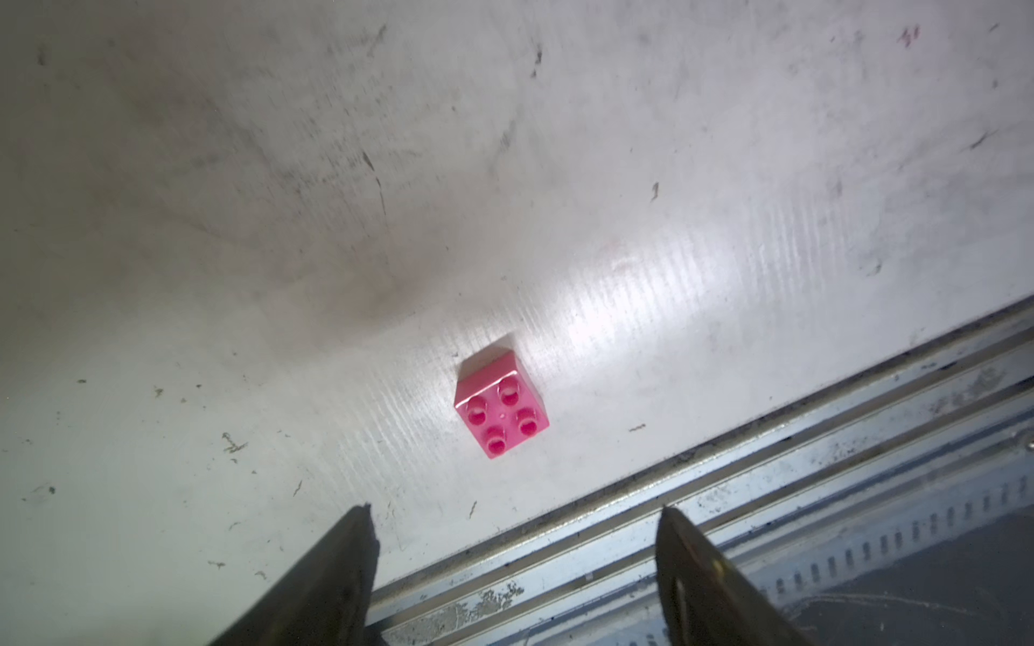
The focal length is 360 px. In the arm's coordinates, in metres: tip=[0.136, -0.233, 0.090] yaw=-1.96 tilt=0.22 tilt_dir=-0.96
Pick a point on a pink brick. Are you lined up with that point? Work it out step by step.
Pink brick: at (501, 409)
Where the gripper would land: (497, 405)
Offset right in the image ~ 0.001 m
Offset up in the image ~ -0.003 m
Image right, in the arm's axes = (cos(yaw), sin(yaw)) = (cos(-1.96), sin(-1.96)) = (-0.379, -0.925)
Image up, in the arm's axes = (-sin(yaw), cos(yaw)) = (0.925, -0.379)
Move = offset right * image right + offset up * image up = 0.001 * (-0.379, -0.925) + (-0.003) * (0.925, -0.379) = (-0.003, 0.000) m
New position = tip + move = (0.136, -0.233) + (-0.003, 0.000) = (0.133, -0.233) m
Length of the move = sqrt((-0.003)**2 + 0.000**2) = 0.003 m
Lined up (within 0.02 m)? 0.003 < 0.02, so yes
